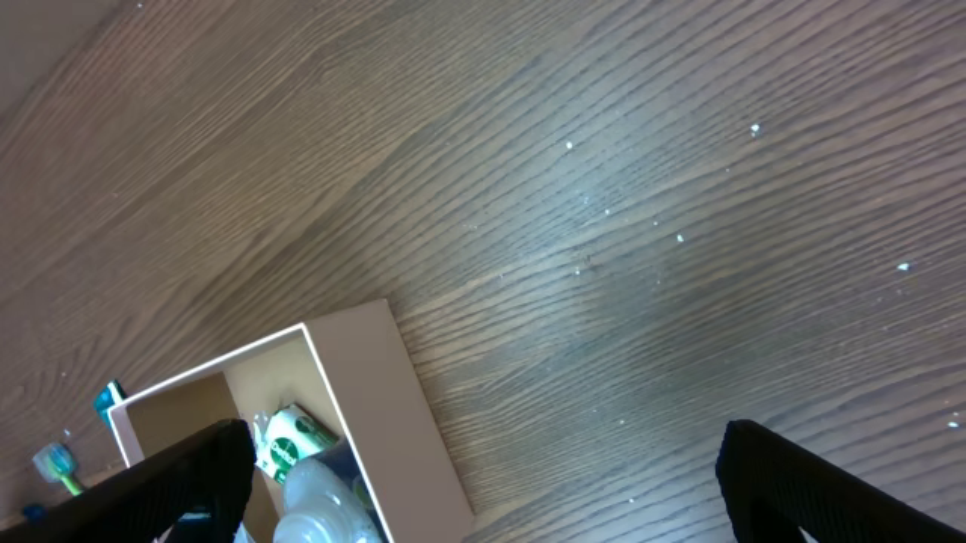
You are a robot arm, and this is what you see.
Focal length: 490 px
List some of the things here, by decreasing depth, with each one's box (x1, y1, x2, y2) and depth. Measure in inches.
green and white packet: [254, 404, 338, 484], 15.4 in
brown cardboard box: [109, 300, 472, 543], 12.4 in
clear plastic bottle: [273, 457, 382, 543], 11.2 in

